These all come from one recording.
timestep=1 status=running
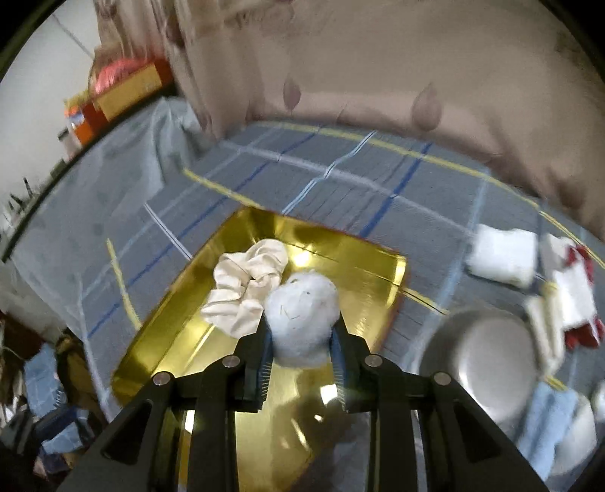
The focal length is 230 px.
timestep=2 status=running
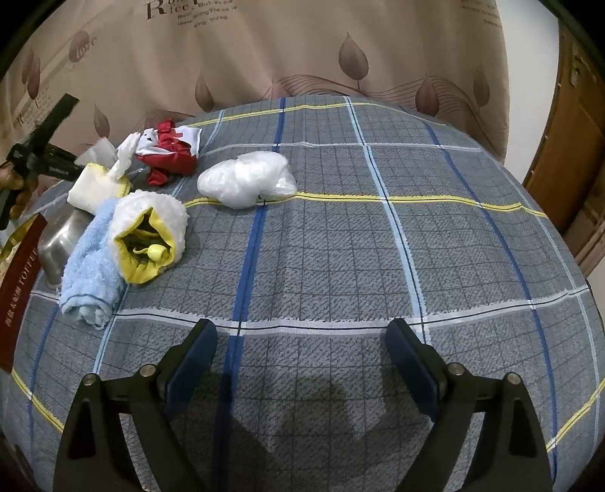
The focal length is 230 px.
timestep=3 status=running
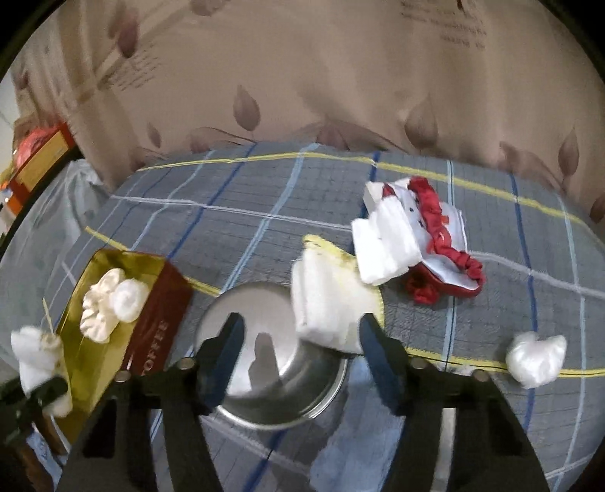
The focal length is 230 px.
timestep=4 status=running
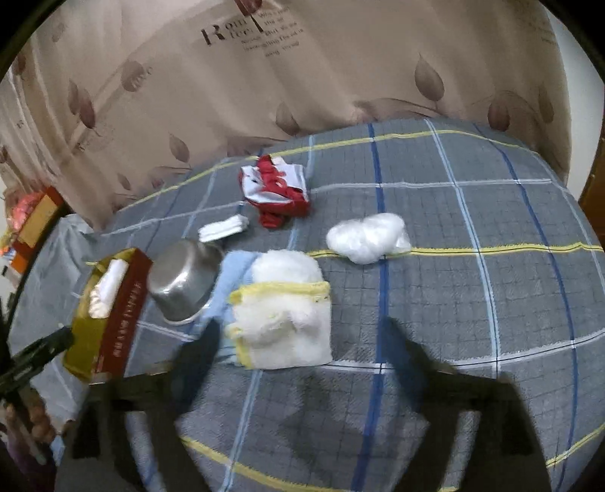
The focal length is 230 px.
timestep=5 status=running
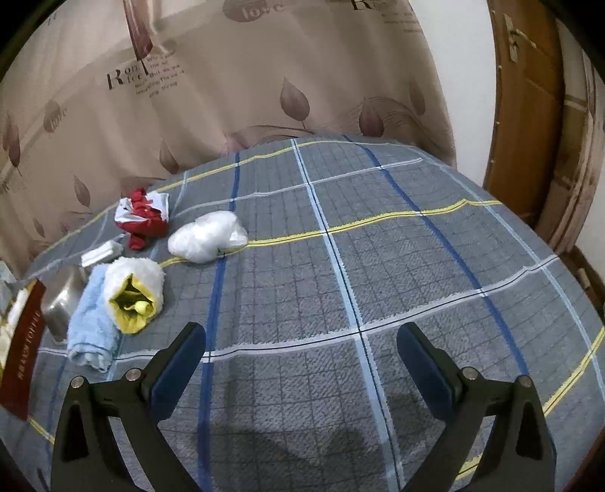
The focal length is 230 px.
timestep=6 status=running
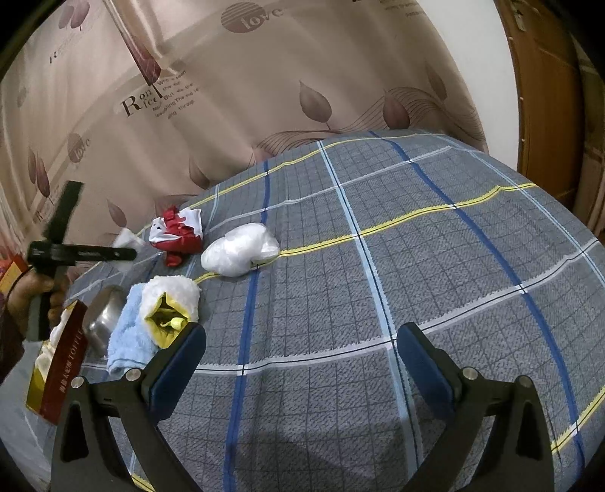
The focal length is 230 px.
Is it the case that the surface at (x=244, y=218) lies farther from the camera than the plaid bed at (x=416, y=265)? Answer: Yes
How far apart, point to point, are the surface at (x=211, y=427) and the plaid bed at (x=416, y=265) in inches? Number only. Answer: 7.3
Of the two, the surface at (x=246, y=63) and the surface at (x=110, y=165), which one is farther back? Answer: surface at (x=110, y=165)
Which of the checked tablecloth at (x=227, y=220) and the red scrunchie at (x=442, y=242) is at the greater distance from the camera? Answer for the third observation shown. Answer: checked tablecloth
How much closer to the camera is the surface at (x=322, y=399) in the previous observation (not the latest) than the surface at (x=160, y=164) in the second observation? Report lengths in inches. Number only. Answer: 3.5
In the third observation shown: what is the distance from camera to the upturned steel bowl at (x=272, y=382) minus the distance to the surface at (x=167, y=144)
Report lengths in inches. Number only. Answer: -12.7
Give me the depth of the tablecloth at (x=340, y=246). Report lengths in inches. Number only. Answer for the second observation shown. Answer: 6.0
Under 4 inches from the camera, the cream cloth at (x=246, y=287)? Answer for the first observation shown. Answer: No
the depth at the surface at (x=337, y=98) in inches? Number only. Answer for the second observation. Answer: 12.1
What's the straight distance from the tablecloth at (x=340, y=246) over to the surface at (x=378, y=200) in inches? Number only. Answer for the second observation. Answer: 2.5
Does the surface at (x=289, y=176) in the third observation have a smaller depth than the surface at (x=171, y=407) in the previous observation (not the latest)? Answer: No
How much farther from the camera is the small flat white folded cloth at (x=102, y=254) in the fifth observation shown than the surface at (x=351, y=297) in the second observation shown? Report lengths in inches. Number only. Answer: 3.7
